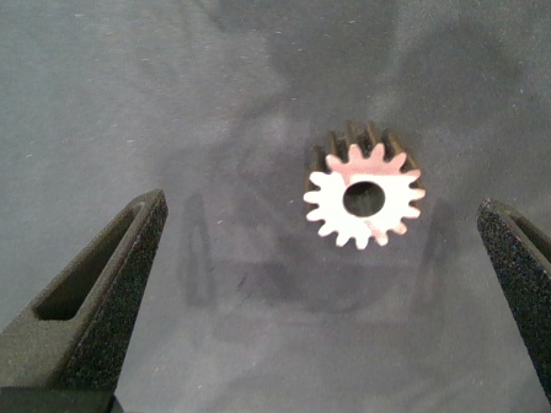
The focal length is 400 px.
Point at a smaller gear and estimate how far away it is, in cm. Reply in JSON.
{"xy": [369, 176], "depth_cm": 14.0}
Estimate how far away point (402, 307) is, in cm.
20.2
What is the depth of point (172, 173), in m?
0.167
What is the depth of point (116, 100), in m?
0.152
